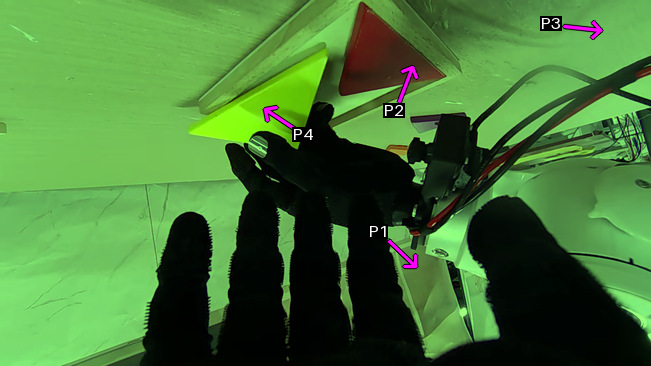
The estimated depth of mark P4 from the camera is 8.6 inches.
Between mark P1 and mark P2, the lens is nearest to mark P2.
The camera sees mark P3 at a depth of 9.0 inches.
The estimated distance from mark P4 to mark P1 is 39.0 inches.
